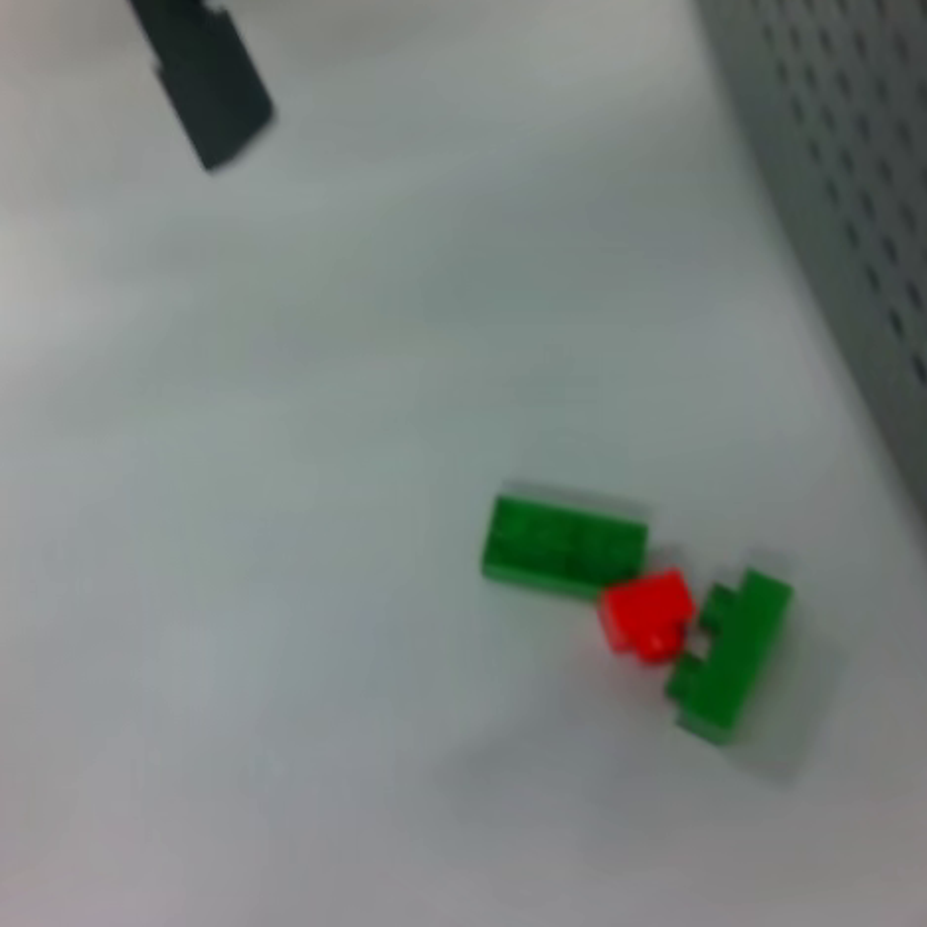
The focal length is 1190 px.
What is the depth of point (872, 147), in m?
0.212
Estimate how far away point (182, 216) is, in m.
0.293
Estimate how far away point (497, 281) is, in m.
0.279
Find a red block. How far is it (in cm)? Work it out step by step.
Location: (645, 615)
Edge pixels: (606, 634), (694, 609)
Apparent size = √((694 - 606)² + (634 - 609)²) = 91 px
True size ≈ 1.7 cm
Depth = focal length × true size / apparent size = 1190 × 1.7 / 91 = 22.2 cm
